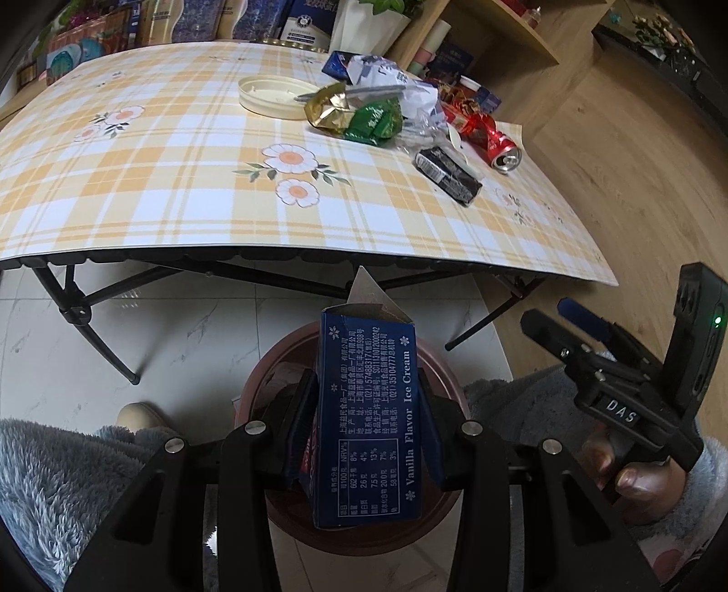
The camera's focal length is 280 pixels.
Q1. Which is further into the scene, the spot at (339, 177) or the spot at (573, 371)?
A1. spot at (339, 177)

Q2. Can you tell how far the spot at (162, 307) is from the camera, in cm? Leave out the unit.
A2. 53.6

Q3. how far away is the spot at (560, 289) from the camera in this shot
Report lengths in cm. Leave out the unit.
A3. 68.7

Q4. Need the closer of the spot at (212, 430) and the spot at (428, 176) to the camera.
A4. spot at (428, 176)

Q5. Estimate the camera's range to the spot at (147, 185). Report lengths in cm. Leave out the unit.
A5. 11.5

